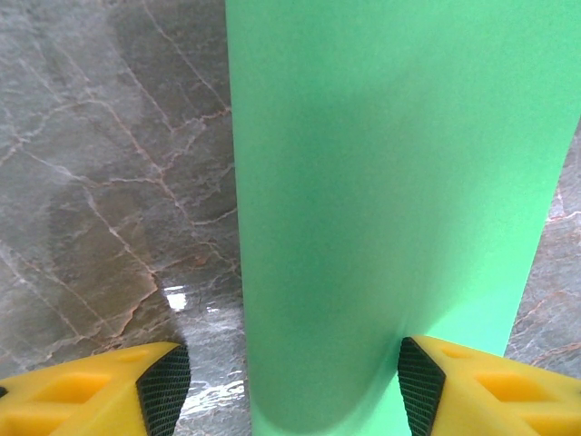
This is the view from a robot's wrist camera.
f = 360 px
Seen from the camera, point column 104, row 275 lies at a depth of 0.078 m.
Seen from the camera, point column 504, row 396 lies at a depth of 0.070 m.
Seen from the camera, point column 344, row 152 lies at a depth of 0.077 m.
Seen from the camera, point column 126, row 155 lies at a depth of 0.069 m.
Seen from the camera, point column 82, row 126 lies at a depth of 0.065 m.
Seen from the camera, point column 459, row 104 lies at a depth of 0.079 m.
